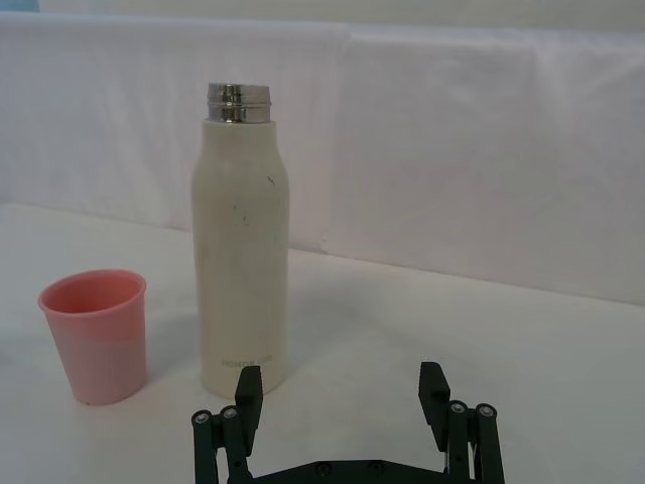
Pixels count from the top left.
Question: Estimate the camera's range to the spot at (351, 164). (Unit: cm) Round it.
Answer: It's roughly 52 cm from the lens.

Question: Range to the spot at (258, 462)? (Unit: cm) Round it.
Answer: Roughly 26 cm.

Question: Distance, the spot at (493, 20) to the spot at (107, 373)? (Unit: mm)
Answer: Approximately 514 mm.

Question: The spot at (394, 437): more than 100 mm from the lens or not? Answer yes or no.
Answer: Yes

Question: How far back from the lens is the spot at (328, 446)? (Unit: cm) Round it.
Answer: Maybe 27 cm.

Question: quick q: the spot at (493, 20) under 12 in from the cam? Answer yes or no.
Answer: No

